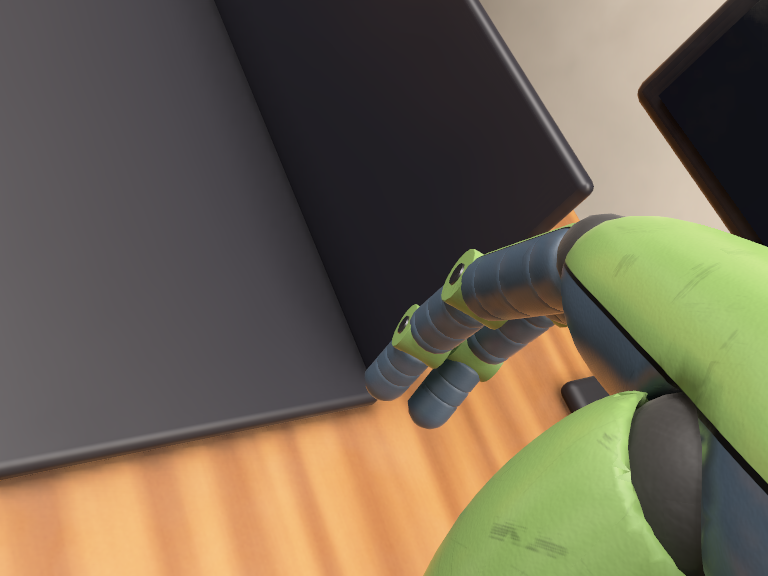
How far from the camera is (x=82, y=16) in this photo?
0.506m

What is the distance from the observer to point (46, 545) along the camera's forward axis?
32.6 centimetres

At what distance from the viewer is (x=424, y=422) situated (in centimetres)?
22.3

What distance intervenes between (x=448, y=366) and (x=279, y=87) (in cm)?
35.8

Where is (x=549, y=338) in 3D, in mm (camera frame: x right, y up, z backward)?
(140, -43, -606)

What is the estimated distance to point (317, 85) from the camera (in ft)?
1.582

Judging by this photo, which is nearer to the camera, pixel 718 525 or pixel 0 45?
pixel 718 525

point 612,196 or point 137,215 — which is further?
point 612,196

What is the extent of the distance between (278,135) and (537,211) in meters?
0.248

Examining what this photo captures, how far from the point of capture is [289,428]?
0.426 m

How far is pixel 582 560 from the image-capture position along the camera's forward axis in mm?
76

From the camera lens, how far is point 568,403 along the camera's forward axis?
0.562m

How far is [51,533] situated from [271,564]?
0.359ft

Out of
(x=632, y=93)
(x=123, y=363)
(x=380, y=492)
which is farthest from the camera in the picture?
(x=632, y=93)

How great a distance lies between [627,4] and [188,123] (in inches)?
47.35

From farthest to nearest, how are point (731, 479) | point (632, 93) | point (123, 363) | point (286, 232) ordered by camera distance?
point (632, 93) > point (286, 232) > point (123, 363) > point (731, 479)

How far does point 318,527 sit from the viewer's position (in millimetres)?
401

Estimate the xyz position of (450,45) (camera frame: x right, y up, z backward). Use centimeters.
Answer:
(3.6, 13.0, -38.3)

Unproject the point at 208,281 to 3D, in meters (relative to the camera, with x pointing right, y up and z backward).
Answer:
(-0.107, 0.004, -0.436)

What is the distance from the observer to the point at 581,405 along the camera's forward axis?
1.819 ft

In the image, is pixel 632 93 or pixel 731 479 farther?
pixel 632 93

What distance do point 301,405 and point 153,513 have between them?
10.2 centimetres

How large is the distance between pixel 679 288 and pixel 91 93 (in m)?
0.463
